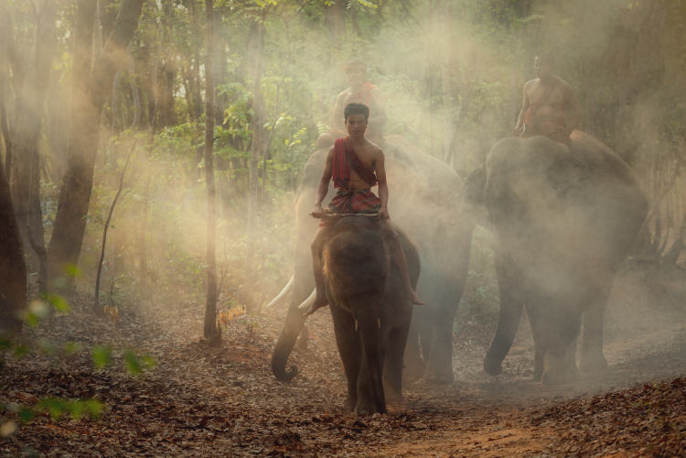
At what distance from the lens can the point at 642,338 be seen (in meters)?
23.3

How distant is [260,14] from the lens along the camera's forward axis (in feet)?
75.1

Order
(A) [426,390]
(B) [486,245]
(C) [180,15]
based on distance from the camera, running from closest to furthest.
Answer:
(A) [426,390]
(B) [486,245]
(C) [180,15]

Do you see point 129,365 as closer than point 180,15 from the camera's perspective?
Yes

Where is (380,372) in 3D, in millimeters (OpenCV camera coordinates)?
(313, 1181, 11555)

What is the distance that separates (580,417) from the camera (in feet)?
30.9

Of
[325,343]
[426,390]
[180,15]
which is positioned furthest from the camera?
[180,15]

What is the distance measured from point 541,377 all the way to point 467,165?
72.7 ft

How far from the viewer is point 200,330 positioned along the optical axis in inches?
747

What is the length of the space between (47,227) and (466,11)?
12.5m

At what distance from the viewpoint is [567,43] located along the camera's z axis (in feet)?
114

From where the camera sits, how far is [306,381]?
15875mm

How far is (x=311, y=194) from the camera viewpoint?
15594mm

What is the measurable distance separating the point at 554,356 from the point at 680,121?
23.6m

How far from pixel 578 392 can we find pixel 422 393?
9.36 feet

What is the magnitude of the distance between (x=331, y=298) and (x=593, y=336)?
668 cm

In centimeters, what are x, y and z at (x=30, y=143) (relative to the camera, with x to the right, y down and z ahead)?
(-465, -127, 2086)

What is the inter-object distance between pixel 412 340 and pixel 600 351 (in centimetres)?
246

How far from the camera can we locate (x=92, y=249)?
26625mm

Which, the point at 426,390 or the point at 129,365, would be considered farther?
the point at 426,390

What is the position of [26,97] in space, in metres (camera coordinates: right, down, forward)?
(-4.92, -2.04, 21.77)

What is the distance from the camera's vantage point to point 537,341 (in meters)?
16.4

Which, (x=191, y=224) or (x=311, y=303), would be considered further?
(x=191, y=224)
